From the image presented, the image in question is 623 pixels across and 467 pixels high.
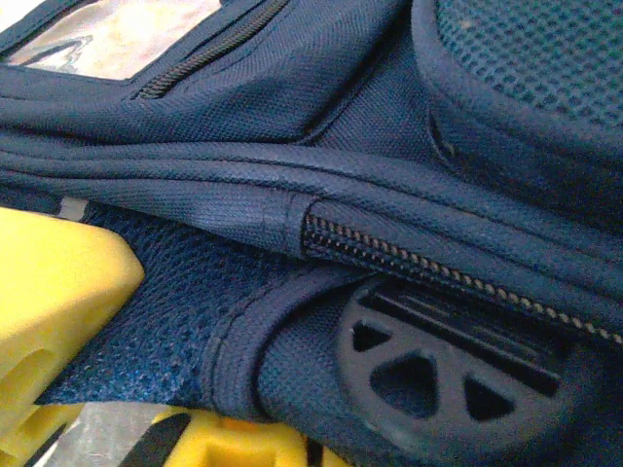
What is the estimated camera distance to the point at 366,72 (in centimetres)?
9.3

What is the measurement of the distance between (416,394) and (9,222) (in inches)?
3.10

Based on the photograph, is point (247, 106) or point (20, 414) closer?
point (20, 414)

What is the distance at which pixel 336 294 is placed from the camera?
0.228 ft

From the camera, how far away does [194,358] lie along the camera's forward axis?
0.066 m

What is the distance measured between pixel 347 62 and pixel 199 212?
49mm

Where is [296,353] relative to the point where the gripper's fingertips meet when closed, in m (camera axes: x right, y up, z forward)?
(-0.004, 0.015, -0.031)

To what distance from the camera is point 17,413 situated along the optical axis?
0.225ft

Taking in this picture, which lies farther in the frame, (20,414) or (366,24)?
(366,24)

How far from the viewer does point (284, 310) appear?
66mm

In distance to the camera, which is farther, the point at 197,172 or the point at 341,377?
the point at 197,172

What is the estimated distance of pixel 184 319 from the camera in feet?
0.236

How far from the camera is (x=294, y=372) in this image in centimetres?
6.1

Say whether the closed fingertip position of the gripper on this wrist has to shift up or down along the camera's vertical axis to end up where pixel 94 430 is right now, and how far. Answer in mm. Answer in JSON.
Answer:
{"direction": "down", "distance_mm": 85}

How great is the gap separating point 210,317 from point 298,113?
0.051 metres

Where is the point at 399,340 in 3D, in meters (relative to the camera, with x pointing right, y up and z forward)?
(0.013, -0.018, 0.061)

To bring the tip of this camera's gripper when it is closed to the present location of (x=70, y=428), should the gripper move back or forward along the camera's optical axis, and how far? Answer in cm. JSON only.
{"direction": "forward", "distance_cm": 14.4}

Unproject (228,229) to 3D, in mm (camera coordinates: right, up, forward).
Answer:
(-18, 0, 77)

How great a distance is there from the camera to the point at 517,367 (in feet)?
0.198

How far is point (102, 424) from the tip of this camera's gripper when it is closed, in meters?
0.201

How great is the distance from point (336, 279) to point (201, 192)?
0.114 feet

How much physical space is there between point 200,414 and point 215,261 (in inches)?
1.15

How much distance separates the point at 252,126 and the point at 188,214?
0.026m

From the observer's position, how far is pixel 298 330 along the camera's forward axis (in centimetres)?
6.5

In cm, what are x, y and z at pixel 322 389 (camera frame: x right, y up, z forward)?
(0.1, -2.4, 5.8)
